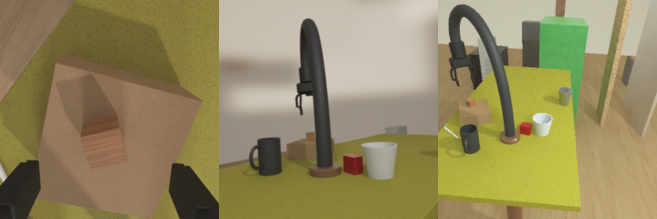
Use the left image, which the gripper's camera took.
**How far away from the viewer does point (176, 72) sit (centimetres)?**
Roughly 25.4 centimetres.

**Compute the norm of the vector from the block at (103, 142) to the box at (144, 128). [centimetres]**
Roughly 5.2 centimetres.

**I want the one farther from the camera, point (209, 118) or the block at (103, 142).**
Point (209, 118).

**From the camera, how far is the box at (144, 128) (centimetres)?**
Roughly 21.2 centimetres.

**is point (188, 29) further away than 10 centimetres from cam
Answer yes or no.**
Yes.

